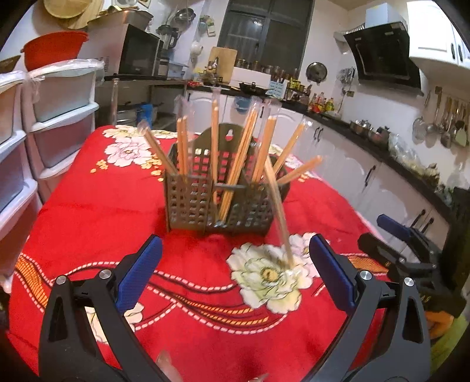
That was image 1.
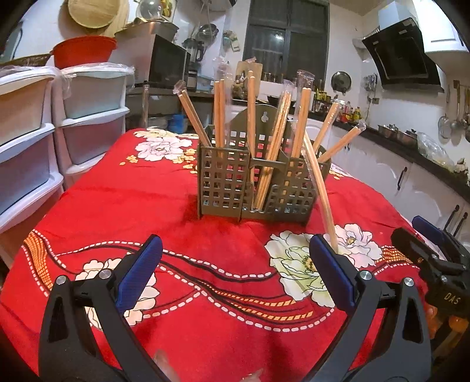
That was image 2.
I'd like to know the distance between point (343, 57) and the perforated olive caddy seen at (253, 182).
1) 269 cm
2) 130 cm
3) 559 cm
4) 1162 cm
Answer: 1
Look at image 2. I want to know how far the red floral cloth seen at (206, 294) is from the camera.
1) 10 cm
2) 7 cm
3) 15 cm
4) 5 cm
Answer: 3
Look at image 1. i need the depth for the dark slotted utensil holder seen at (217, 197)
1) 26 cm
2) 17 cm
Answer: 1
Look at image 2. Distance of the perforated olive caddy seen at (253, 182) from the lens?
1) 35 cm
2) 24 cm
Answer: 2
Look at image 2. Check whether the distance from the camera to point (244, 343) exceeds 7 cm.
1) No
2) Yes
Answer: 2
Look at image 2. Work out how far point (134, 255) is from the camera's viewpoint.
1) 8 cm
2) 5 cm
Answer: 1
